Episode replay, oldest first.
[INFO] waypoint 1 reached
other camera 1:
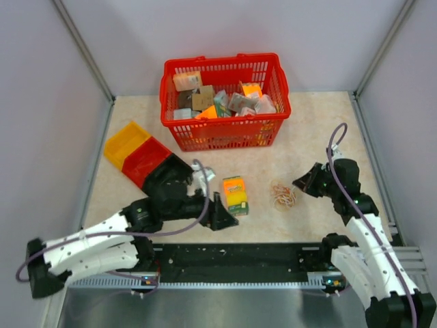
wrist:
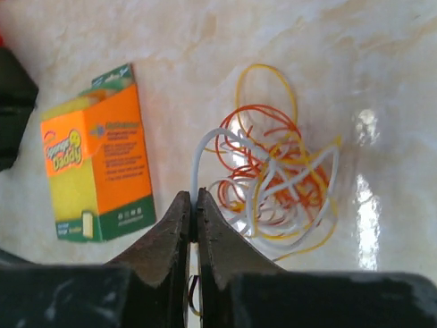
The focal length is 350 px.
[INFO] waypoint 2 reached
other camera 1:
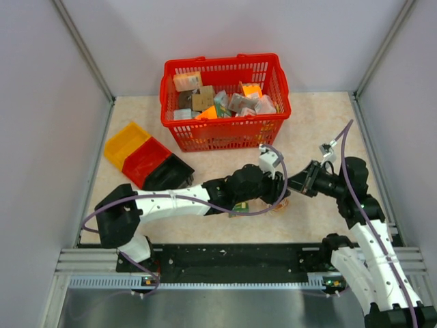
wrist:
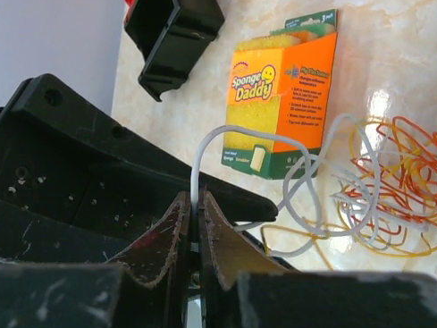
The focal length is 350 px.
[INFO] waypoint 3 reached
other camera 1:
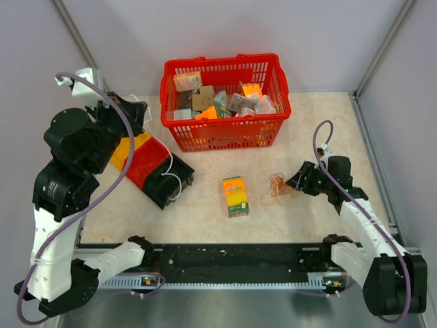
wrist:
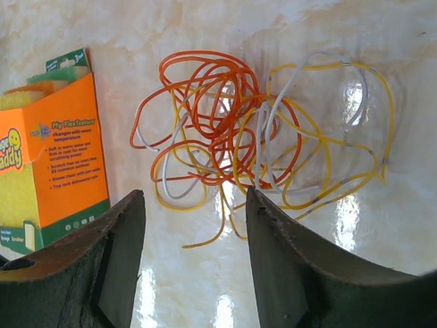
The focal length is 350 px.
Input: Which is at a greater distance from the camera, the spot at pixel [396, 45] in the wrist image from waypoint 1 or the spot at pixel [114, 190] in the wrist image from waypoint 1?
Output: The spot at pixel [114, 190] in the wrist image from waypoint 1
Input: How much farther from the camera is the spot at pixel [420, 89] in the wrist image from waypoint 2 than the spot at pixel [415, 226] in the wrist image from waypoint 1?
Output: 0.050 m
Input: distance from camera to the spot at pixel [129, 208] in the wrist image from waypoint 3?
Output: Approximately 0.115 m
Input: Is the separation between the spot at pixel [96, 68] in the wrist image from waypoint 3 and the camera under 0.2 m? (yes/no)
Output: No
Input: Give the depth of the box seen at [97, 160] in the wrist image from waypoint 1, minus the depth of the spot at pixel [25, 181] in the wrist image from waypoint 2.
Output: 0.147 m
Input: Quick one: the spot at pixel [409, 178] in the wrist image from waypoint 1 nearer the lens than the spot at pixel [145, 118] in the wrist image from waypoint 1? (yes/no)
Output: Yes
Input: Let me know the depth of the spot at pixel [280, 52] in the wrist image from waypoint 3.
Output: Approximately 0.200 m
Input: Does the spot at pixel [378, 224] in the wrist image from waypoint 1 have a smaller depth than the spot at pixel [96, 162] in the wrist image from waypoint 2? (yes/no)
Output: No
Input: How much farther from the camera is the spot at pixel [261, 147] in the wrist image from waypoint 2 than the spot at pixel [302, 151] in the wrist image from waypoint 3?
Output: 0.110 m
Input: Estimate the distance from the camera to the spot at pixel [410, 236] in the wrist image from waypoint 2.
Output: Approximately 0.278 m
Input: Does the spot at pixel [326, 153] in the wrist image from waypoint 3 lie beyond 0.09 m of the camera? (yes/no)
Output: Yes
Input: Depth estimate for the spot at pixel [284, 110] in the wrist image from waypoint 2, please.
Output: Approximately 0.302 m
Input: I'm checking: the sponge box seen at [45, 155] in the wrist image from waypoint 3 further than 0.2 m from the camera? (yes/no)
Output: Yes
